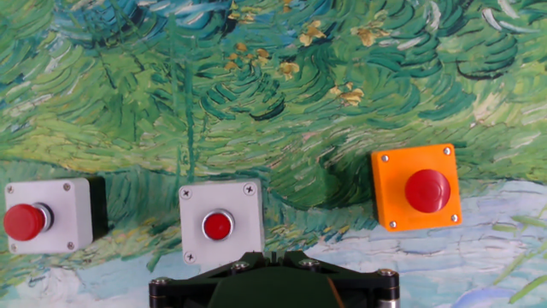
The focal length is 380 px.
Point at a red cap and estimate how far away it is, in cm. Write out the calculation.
Pixel: (23, 218)
Edge pixels: (5, 213), (40, 231)
Span in the image = √((40 - 5)² + (231 - 213)²) = 39 px
Real span ≈ 3.5 cm
Distance = focal length · real span / span in the image = 380 · 3.5 / 39 = 34.1 cm
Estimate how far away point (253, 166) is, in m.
0.443
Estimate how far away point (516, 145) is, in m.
0.430
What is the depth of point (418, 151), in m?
0.375
